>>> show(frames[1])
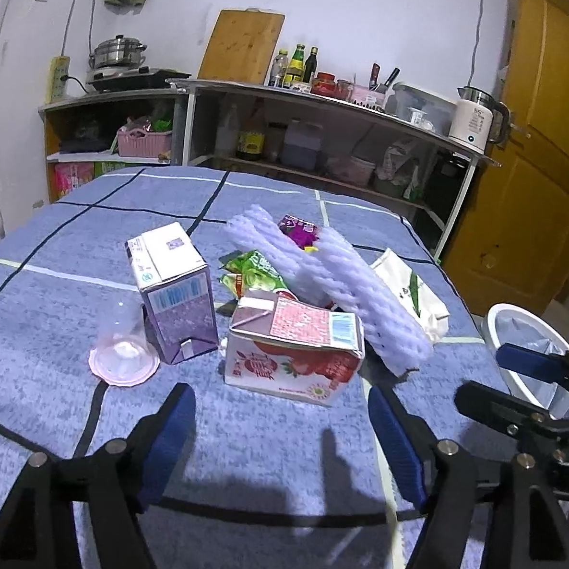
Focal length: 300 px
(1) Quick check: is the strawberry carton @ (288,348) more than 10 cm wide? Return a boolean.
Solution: False
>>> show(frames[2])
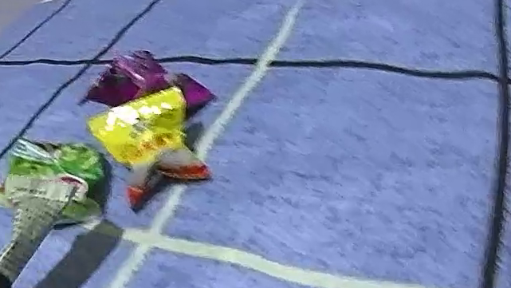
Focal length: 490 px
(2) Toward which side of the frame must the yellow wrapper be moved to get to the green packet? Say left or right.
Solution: Left.
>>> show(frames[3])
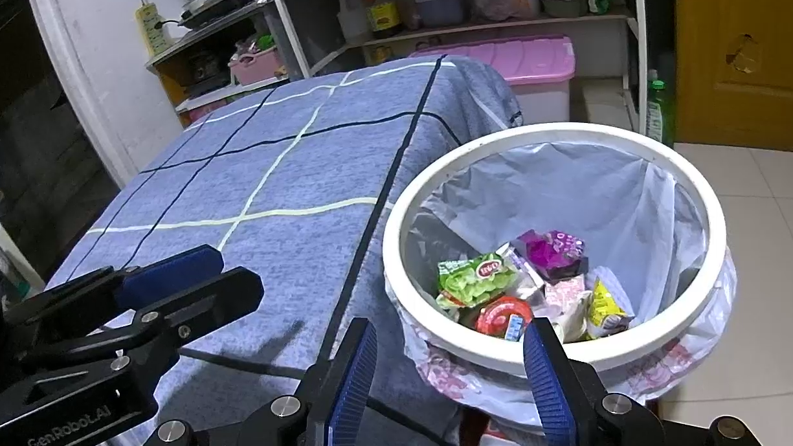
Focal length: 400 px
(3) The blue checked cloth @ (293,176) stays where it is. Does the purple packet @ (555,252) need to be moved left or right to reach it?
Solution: Left.
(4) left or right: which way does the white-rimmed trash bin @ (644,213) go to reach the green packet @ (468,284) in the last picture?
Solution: Left.
